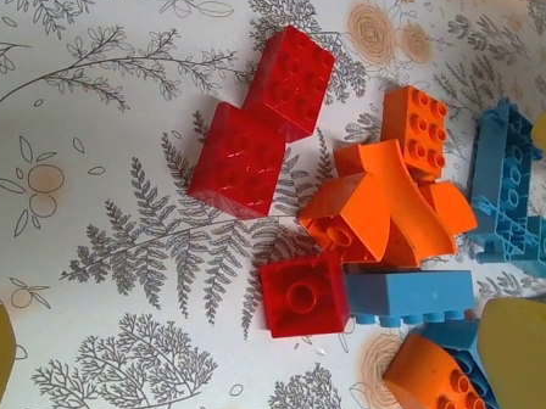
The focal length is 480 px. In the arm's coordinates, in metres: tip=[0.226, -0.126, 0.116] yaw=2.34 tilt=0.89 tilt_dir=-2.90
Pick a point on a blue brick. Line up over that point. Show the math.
Blue brick: at (411, 297)
Where the gripper would land: (99, 306)
Offset right in the picture ≈ 0.136 m
Offset up in the picture ≈ 0.001 m
Picture right, in the arm's axes = (cos(yaw), sin(yaw)) = (cos(2.34), sin(2.34)) = (-0.696, 0.718)
Picture up, in the arm's axes = (-sin(yaw), cos(yaw)) = (-0.718, -0.696)
Move = offset right × picture right + offset up × picture up = 0.136 × (-0.696, 0.718) + 0.001 × (-0.718, -0.696) = (-0.095, 0.097) m
Goal = tip + move = (0.226, -0.126) + (-0.095, 0.097) = (0.131, -0.029) m
Distance to move = √((-0.095)² + 0.097²) = 0.136 m
Lined up to begin with (within 0.02 m)? 0.136 ≥ 0.02, so no
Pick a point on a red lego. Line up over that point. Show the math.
Red lego: at (287, 94)
Where the gripper would land: (99, 306)
Offset right in the picture ≈ 0.074 m
Offset up in the picture ≈ 0.094 m
Picture right, in the arm's axes = (cos(yaw), sin(yaw)) = (cos(2.34), sin(2.34)) = (-0.696, 0.718)
Picture up, in the arm's axes = (-sin(yaw), cos(yaw)) = (-0.718, -0.696)
Move = offset right × picture right + offset up × picture up = 0.074 × (-0.696, 0.718) + 0.094 × (-0.718, -0.696) = (-0.119, -0.012) m
Goal = tip + move = (0.226, -0.126) + (-0.119, -0.012) = (0.107, -0.138) m
Distance to move = √((-0.119)² + (-0.012)²) = 0.120 m
Lined up to begin with (within 0.02 m)? 0.120 ≥ 0.02, so no
